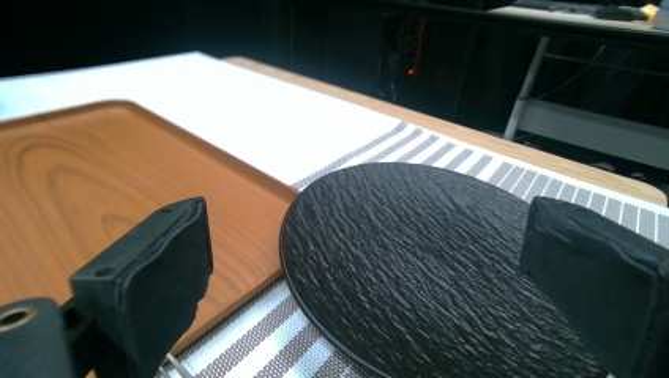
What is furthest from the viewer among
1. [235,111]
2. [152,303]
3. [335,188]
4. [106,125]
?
[235,111]

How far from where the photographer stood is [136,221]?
26.6cm

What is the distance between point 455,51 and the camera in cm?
177.2

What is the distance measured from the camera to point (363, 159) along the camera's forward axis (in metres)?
0.378

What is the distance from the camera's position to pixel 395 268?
0.226 m

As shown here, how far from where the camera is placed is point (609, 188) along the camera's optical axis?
0.381 metres

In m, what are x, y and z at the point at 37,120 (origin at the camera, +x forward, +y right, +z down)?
(0.393, -0.343, -0.079)

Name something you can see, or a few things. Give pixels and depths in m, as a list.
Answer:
- plate [426, 252]: 0.241 m

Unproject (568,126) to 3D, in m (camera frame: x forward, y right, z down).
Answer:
(1.426, 0.984, -0.260)

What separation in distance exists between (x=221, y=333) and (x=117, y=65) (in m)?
0.619

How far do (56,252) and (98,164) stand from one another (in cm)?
12.4

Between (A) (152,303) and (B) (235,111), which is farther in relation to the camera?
(B) (235,111)

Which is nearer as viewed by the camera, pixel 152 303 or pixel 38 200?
pixel 152 303

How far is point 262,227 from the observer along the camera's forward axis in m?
0.269

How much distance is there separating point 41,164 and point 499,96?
69.59 inches

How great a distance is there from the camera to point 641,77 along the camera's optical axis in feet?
4.355

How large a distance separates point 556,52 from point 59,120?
1742 mm

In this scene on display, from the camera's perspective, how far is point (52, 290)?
208 millimetres
